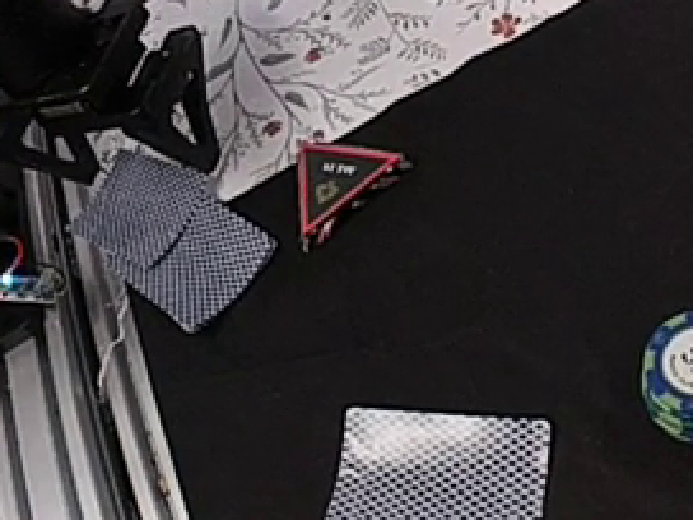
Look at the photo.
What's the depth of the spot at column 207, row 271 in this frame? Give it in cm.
43.3
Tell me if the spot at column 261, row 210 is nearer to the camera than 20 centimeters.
no
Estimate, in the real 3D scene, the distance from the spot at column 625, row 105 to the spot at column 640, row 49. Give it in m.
0.039
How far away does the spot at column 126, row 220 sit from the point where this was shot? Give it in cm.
47.9
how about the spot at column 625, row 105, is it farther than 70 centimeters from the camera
no
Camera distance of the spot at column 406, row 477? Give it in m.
0.338
